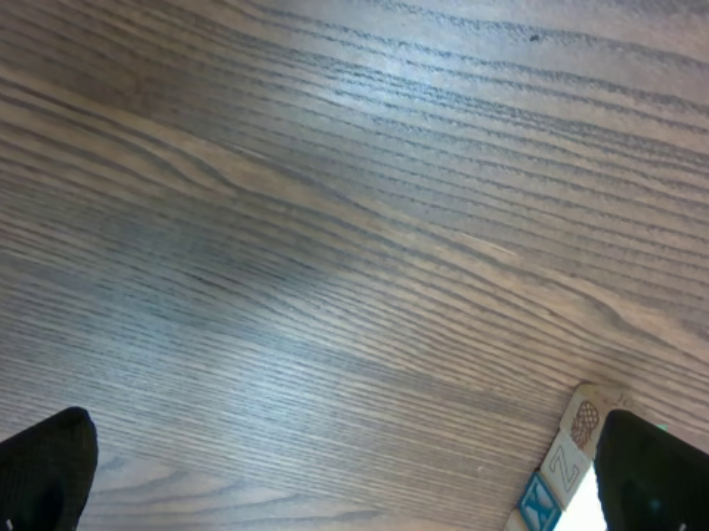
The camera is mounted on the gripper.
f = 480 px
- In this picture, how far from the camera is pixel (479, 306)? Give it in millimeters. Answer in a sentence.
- Its depth is about 227mm.
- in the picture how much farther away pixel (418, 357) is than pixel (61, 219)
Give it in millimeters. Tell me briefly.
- Roughly 50mm.
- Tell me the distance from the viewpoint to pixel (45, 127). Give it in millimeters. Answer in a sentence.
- It's 170mm away.
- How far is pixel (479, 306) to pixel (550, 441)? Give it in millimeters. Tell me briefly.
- About 103mm apart.
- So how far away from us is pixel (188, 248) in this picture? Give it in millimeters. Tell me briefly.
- Close to 196mm.
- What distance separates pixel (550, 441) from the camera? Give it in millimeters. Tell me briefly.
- Roughly 269mm.
